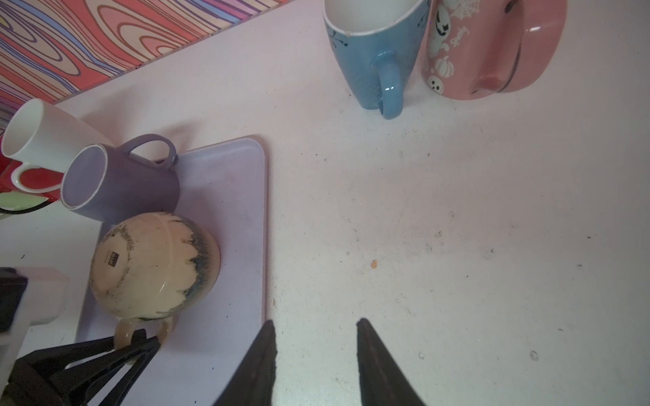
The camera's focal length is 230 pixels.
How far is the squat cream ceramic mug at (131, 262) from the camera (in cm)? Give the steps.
Real span ≈ 9.4 cm
Edge pixels: (104, 237), (182, 309)
Span in pixels = √((182 − 104)² + (309 − 237)²) = 106 px
Distance from the camera = focal length × real span ÷ span in pixels = 230 × 9.4 ÷ 106 = 20.4 cm
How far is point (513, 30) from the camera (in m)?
0.154
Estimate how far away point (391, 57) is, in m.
0.170
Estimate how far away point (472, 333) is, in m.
0.181
